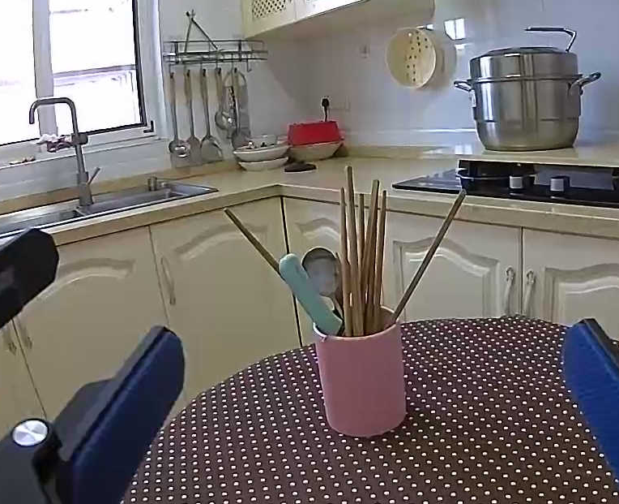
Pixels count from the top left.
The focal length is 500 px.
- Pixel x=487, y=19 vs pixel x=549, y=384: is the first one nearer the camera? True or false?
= False
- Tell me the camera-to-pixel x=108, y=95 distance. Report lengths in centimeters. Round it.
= 153
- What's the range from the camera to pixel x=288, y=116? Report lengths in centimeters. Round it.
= 190
